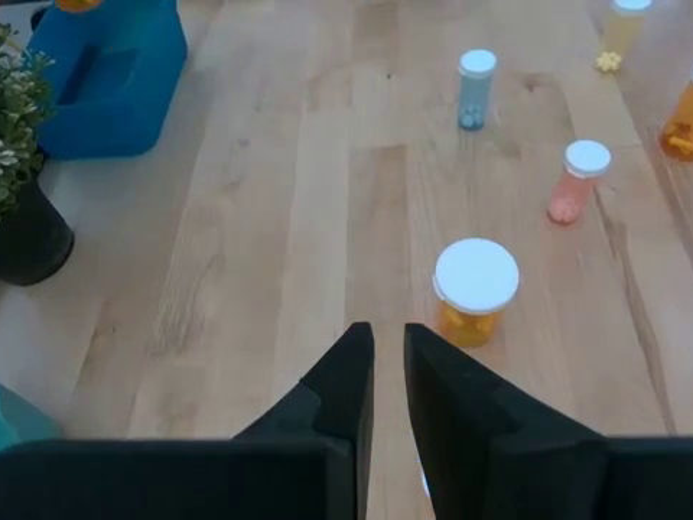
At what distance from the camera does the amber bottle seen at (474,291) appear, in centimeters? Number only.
25.0
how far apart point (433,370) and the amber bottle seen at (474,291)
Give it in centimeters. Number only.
17.8
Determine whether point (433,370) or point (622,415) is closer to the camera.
point (433,370)
